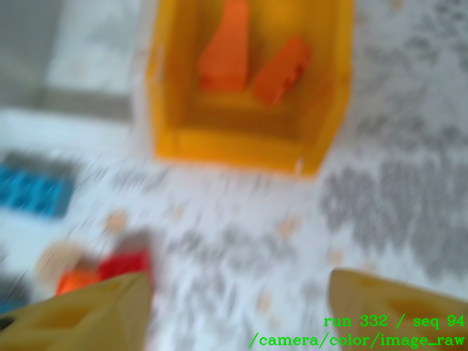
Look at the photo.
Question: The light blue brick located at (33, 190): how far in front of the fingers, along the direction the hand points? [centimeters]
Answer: Counting only the direction the gripper points, the light blue brick located at (33, 190) is ahead of the jaw tips by 11.9 cm.

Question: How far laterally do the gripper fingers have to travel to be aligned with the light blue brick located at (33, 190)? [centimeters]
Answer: The side-to-side move that centers the gripper on the light blue brick located at (33, 190) is 15.3 cm left.

